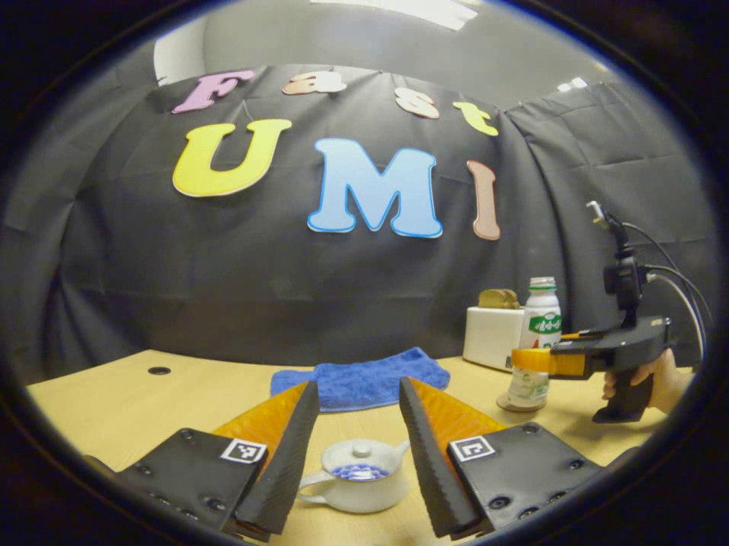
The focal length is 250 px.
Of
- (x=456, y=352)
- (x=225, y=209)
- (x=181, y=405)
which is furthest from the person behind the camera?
(x=456, y=352)

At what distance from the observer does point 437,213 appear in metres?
0.65

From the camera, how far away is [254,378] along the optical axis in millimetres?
448

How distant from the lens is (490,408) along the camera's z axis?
0.31 meters

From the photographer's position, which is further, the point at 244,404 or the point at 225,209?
the point at 225,209

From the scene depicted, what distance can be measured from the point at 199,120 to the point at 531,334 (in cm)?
101.7

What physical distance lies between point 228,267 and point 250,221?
13.3cm

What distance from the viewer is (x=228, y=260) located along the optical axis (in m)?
0.51

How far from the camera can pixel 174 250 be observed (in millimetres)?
475

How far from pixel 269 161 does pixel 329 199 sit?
0.21m

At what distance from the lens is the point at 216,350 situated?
506 mm

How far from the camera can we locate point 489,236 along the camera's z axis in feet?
2.30

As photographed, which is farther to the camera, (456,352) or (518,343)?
(456,352)

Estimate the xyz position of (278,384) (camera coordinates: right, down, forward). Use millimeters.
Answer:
(-156, 231, 384)

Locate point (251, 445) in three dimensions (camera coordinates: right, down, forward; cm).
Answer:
(-4.1, 7.1, 5.9)

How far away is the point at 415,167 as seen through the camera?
0.64m

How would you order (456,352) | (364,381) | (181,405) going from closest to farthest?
(181,405) → (364,381) → (456,352)

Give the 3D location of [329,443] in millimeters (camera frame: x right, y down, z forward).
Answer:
(-43, 251, 241)

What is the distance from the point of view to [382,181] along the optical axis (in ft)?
2.00

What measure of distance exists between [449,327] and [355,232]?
38.3 cm

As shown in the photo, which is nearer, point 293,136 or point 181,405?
point 181,405

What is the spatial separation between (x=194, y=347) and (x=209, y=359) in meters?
0.05

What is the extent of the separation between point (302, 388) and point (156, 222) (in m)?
0.65
